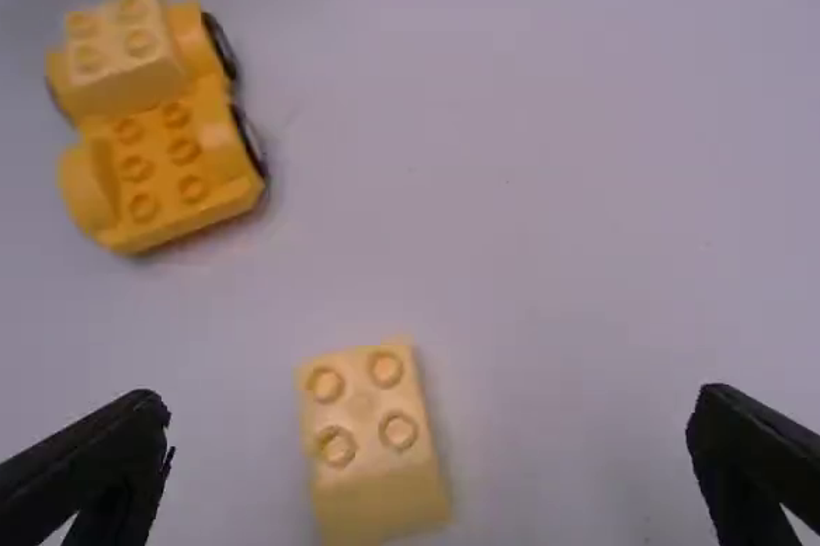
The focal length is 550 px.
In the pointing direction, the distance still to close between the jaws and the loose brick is 1.2 inches.
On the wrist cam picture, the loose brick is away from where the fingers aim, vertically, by 1.6 inches down.
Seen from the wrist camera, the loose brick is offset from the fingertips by 0.5 inches left.
